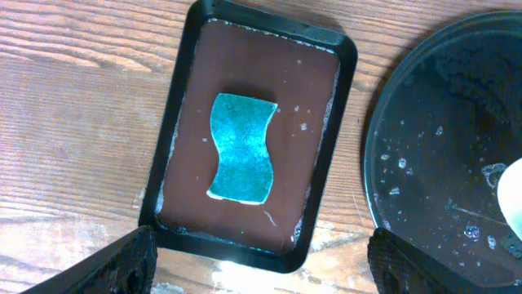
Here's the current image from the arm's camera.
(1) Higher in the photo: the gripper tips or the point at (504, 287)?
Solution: The gripper tips are higher in the photo.
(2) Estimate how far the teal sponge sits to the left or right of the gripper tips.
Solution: 2.6 cm to the left, more or less.
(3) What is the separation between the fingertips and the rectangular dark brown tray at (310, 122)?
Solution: About 24.2 cm from the rectangular dark brown tray.
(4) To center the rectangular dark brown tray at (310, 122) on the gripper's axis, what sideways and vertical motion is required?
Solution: You'd move 5.7 cm to the right and 4.3 cm down.
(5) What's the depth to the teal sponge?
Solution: Approximately 29.3 cm.
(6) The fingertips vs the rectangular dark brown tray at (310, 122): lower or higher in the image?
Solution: In the image, the fingertips appear lower than the rectangular dark brown tray at (310, 122).
